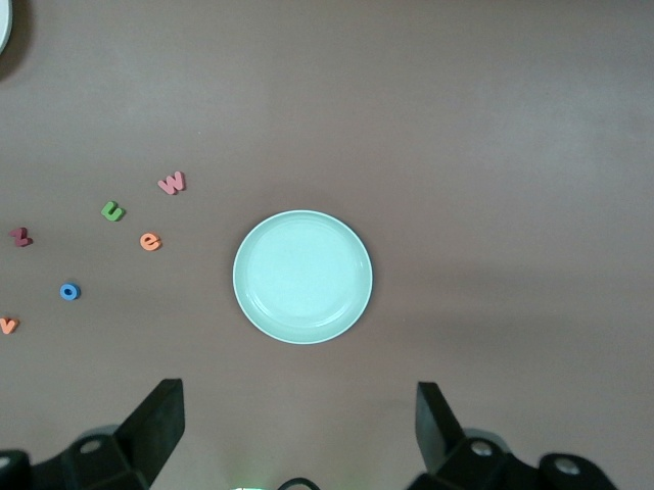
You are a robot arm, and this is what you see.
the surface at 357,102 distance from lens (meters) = 0.536
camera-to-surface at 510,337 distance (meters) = 0.601
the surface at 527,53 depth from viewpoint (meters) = 0.522
